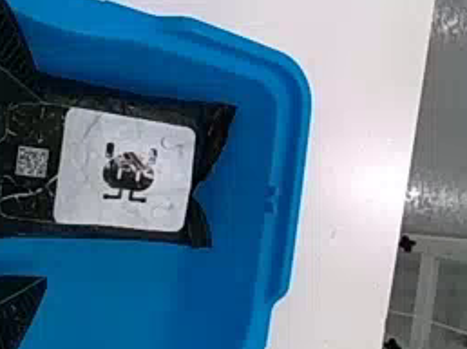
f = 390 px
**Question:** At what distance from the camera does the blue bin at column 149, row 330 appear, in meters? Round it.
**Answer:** 0.25 m

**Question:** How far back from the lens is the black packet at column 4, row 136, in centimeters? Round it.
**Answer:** 18 cm

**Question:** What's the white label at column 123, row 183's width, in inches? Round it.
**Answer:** 3 in

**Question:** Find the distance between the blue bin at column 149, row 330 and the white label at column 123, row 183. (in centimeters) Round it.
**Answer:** 10 cm

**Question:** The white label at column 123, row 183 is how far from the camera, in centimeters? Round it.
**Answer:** 20 cm

